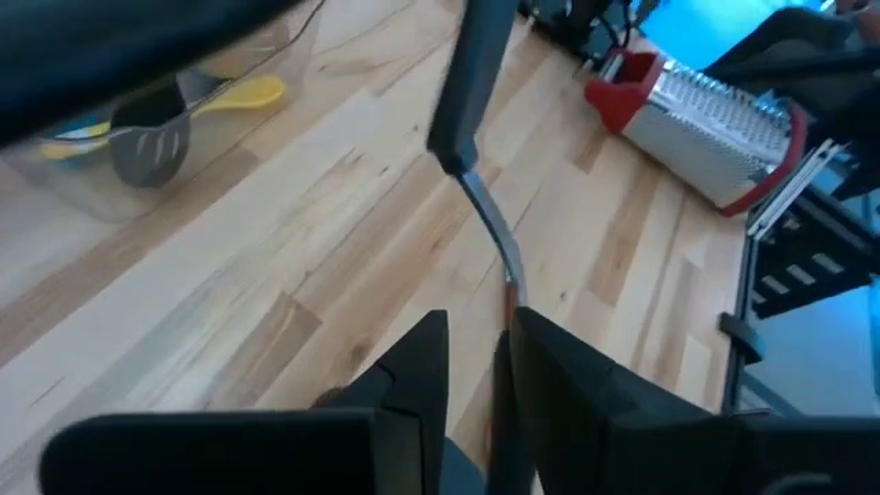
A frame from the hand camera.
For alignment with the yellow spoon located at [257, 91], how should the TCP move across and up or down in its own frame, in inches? 7.2 in to the left / 2.2 in up.
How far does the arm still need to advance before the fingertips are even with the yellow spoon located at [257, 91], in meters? 0.337 m.
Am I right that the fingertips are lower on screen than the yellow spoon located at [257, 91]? Yes.
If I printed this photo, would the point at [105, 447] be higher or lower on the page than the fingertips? Lower.
